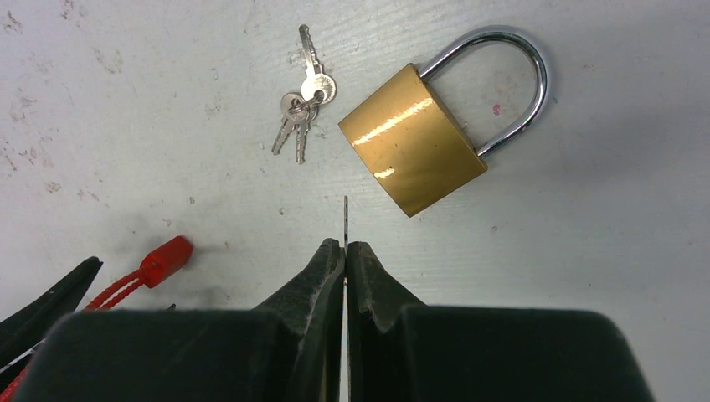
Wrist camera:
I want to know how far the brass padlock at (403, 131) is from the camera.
18.5cm.
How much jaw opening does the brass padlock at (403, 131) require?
5.5cm.
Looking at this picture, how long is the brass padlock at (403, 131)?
9.6cm.
